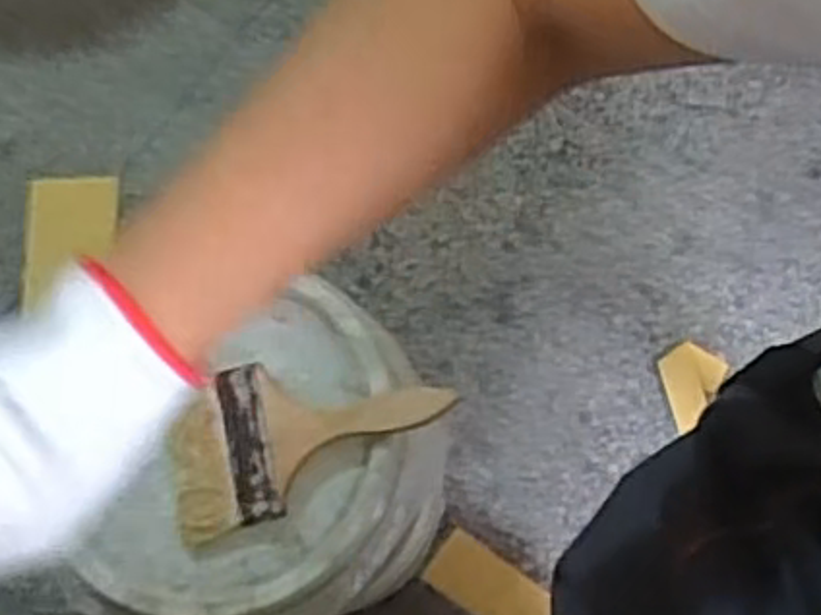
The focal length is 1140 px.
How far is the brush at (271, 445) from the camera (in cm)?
75.8
